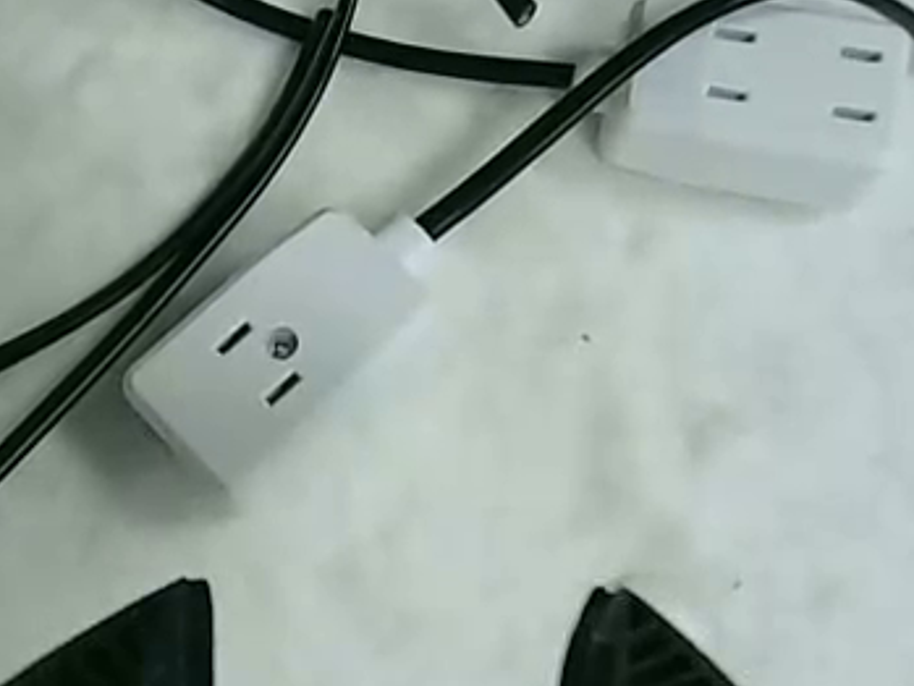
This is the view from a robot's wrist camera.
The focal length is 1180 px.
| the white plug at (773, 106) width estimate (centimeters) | 4.4 |
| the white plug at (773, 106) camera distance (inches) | 8.1 |
